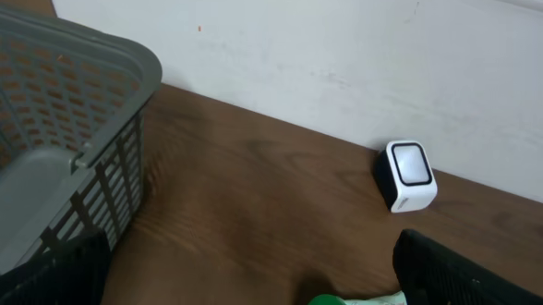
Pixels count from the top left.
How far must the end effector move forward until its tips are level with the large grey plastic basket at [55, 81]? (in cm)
33.3

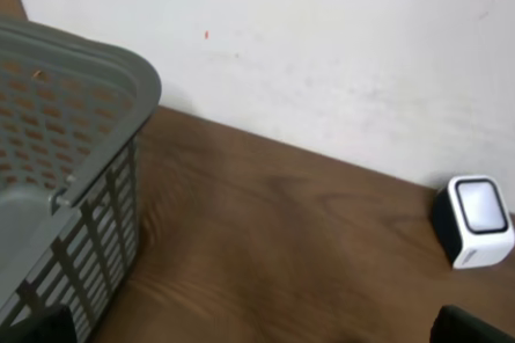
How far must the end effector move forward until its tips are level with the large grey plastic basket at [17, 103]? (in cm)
33.8

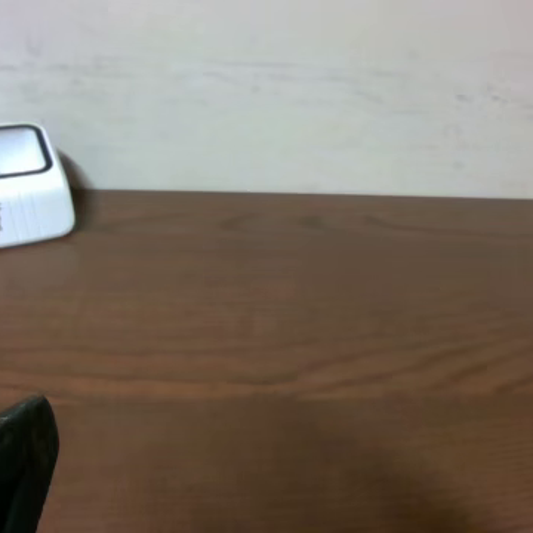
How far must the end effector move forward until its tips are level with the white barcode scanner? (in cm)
35.9

